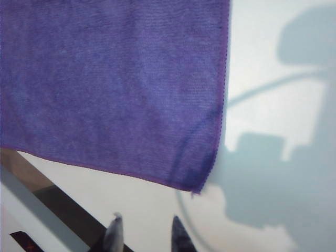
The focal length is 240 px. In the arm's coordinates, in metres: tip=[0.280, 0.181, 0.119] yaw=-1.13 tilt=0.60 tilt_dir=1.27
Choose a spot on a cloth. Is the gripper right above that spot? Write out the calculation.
Cloth: pixel (105, 84)
Where the gripper would land: (211, 163)
Gap right in the picture: about -0.092 m
Gap up in the picture: about 0.052 m
Picture right, in the arm's axes = (cos(yaw), sin(yaw)) = (cos(-1.13), sin(-1.13)) = (0.427, -0.904)
Picture up, in the arm's axes = (-sin(yaw), cos(yaw)) = (0.904, 0.427)
Move = gap right * picture right + gap up * picture up = -0.092 * (0.427, -0.904) + 0.052 * (0.904, 0.427) = (0.008, 0.105) m
New position = tip + move = (0.280, 0.181) + (0.008, 0.105) = (0.288, 0.286) m
Distance to move = sqrt(0.008^2 + 0.105^2) = 0.105 m
Lined up (within 0.02 m)? 0.105 >= 0.02, so no
